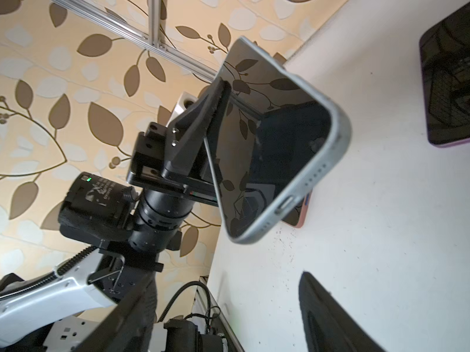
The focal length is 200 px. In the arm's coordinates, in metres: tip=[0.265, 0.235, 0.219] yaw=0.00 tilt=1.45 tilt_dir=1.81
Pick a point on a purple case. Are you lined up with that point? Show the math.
Purple case: pixel (463, 76)
Going straight down, the gripper lands at: (460, 330)
Gap right in the image ~ 0.140 m
Gap up in the image ~ 0.170 m
Image right, in the arm's axes = (cos(yaw), sin(yaw)) = (cos(0.00), sin(0.00)) = (1.000, 0.000)
Image up, in the arm's axes = (-sin(yaw), cos(yaw)) = (0.000, 1.000)
Move = gap right * image right + gap up * image up = 0.140 * (1.000, 0.000) + 0.170 * (0.000, 1.000) = (0.140, 0.170) m
Goal = tip + move = (0.265, 0.235) + (0.140, 0.170) = (0.405, 0.405) m
Length of the move = sqrt(0.140**2 + 0.170**2) = 0.220 m
Lined up (within 0.02 m)? 0.220 >= 0.02, so no
